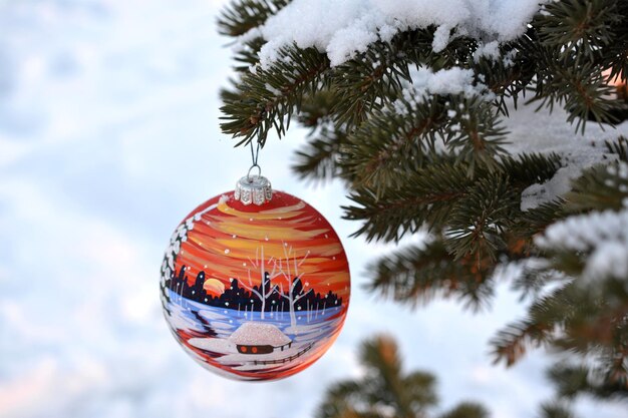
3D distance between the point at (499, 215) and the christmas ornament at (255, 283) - 0.106 m
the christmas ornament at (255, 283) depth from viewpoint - 0.457 m
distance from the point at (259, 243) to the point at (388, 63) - 0.098 m
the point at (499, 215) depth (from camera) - 0.445 m
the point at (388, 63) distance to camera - 0.423 m
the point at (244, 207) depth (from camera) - 0.477 m
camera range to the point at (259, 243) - 0.463 m
